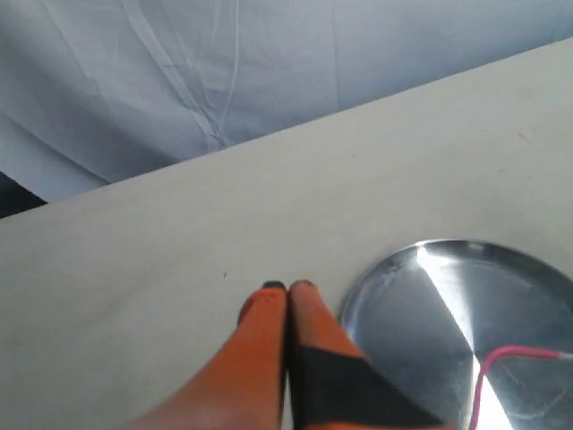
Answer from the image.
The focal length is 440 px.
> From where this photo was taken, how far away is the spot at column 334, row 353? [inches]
3
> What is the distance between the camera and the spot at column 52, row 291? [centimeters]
53
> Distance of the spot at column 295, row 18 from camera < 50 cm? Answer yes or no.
No
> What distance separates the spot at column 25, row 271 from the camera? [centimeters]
56
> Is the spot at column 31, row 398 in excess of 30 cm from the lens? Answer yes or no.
Yes
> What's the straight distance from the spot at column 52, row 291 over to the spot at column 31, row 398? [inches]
5
